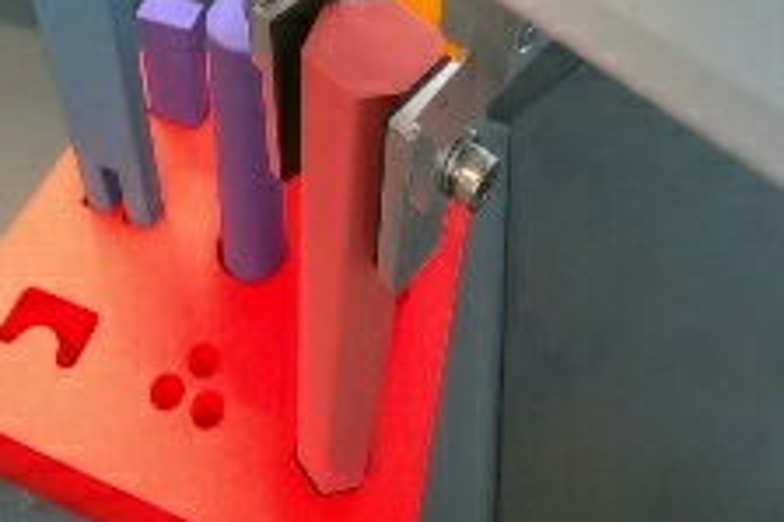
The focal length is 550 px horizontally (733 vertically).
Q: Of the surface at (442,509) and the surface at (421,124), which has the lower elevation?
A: surface at (442,509)
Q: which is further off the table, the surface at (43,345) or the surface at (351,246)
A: surface at (351,246)
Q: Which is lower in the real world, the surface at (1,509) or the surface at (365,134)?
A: surface at (1,509)
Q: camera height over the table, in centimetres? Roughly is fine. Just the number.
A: 27
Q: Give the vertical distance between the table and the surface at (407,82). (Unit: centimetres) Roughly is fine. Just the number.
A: 20
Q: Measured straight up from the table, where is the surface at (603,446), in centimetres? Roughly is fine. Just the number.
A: 5
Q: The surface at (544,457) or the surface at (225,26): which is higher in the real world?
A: surface at (225,26)
